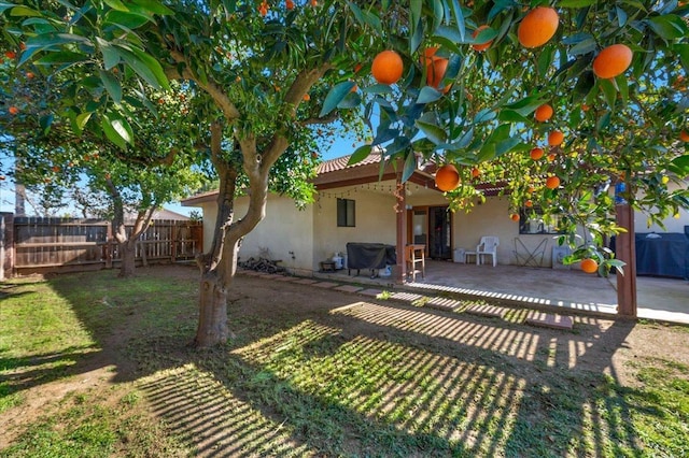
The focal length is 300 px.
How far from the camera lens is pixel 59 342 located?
12.5 feet

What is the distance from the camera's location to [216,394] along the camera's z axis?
2635mm

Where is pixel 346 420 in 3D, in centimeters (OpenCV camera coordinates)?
(1, 146, 226)

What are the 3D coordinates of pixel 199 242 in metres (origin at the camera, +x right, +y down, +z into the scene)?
(-6.24, 0.58, 12.81)

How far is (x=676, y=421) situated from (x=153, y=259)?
526 inches

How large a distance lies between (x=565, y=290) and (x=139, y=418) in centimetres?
750

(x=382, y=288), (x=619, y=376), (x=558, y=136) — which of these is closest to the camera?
(x=558, y=136)

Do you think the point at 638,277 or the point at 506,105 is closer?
the point at 506,105

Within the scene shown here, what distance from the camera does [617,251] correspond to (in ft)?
15.1

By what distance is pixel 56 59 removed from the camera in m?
0.83

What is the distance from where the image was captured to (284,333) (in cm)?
407

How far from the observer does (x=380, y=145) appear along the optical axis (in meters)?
0.91

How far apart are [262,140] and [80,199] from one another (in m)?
9.01

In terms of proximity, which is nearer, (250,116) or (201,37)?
(201,37)

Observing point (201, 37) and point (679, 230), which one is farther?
point (679, 230)

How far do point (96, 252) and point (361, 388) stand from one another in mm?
11037

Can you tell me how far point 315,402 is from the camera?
249cm

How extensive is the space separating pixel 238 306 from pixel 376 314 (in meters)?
2.49

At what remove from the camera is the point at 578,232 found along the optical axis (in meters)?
8.91

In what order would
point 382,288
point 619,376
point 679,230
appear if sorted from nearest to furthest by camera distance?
point 619,376, point 382,288, point 679,230

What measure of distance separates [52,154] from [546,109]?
5.09 metres

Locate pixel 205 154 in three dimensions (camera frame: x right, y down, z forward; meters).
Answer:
(-1.64, -0.88, 3.50)

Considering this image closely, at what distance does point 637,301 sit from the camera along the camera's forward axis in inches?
213
